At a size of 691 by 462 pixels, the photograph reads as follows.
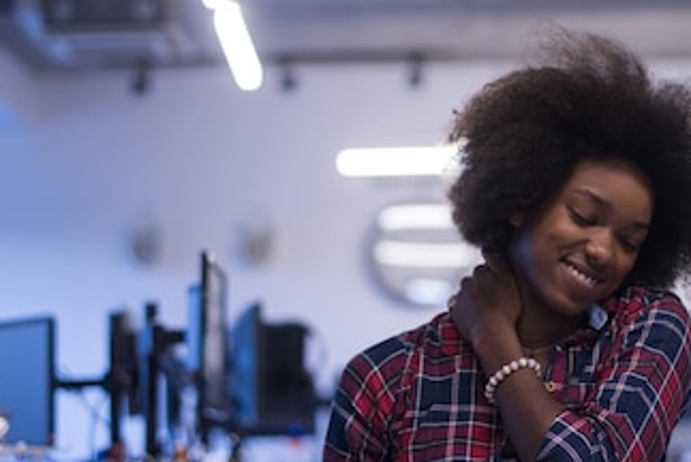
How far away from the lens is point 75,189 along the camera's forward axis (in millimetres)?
10106

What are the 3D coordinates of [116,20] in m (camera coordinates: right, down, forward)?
(-1.10, -1.01, 8.09)

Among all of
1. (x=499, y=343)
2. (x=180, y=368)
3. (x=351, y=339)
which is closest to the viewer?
(x=499, y=343)

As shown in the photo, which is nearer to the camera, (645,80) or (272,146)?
(645,80)

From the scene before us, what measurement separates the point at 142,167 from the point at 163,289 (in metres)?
0.76

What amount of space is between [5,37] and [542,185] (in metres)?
7.47

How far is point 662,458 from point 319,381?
763 centimetres

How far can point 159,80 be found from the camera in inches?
401

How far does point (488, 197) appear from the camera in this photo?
2.40 m

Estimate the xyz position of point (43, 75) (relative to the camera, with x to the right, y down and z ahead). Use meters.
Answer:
(-1.83, -0.94, 10.23)

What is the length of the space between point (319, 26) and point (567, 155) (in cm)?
699

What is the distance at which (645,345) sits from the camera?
2102 mm

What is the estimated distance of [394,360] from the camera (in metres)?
2.25

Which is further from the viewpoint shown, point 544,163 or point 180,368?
point 180,368

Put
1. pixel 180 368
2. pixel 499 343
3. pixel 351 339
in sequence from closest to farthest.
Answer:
pixel 499 343 < pixel 180 368 < pixel 351 339

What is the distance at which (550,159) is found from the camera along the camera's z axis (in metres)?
2.37

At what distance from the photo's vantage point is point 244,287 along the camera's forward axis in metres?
9.91

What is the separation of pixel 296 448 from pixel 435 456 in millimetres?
7211

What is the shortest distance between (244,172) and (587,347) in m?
7.87

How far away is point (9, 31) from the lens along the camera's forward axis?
30.4 feet

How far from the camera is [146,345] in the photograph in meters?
5.65

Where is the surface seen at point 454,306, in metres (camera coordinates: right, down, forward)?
(0.15, 0.10, 2.25)

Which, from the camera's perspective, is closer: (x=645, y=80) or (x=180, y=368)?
(x=645, y=80)
